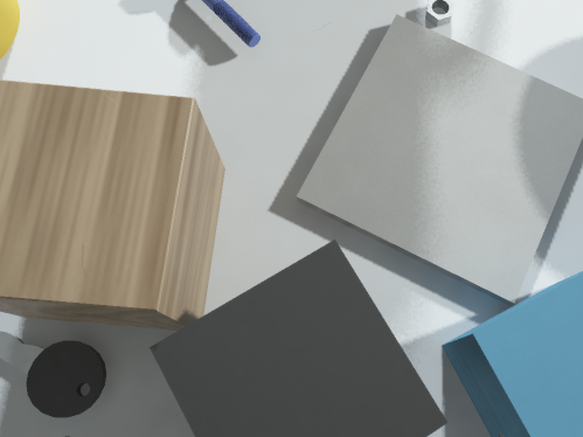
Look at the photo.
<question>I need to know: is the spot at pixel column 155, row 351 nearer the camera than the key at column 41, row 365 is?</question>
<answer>Yes.</answer>
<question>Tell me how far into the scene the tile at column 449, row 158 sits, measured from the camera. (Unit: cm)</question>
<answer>21.2 cm.</answer>
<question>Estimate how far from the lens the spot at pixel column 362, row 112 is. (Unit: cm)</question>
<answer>21.8 cm.</answer>
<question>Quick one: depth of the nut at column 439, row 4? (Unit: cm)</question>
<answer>23.2 cm.</answer>
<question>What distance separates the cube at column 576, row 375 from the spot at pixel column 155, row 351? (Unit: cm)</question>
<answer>10.5 cm.</answer>
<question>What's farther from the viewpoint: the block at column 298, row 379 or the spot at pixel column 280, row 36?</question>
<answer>The spot at pixel column 280, row 36.</answer>
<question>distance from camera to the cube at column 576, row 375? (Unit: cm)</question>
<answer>15.5 cm.</answer>
